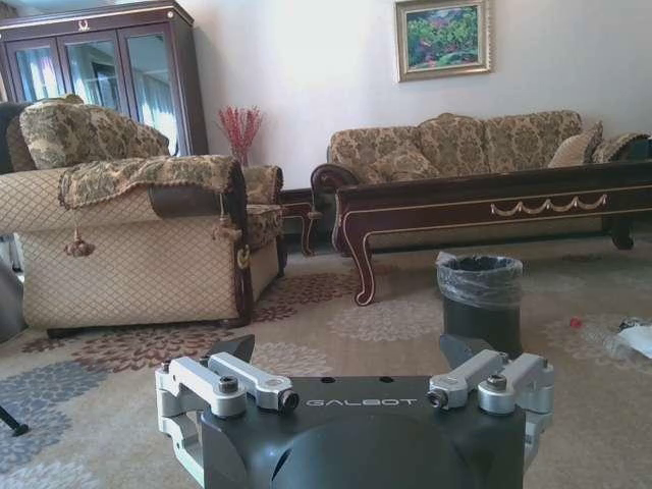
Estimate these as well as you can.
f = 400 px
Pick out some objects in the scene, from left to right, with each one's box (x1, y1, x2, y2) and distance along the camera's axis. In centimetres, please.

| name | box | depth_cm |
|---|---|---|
| beige patterned armchair | [0, 101, 285, 330] | 149.0 |
| red decorative branches | [218, 106, 263, 167] | 354.9 |
| wooden side table | [280, 188, 322, 256] | 291.5 |
| floral upholstered sofa | [312, 110, 649, 249] | 328.4 |
| dark wooden coffee table | [334, 160, 652, 306] | 158.2 |
| beige throw pillow | [369, 143, 440, 183] | 312.1 |
| gold framed painting | [395, 0, 492, 82] | 342.7 |
| black trash can | [437, 256, 523, 359] | 107.6 |
| beige throw pillow | [548, 122, 603, 168] | 282.9 |

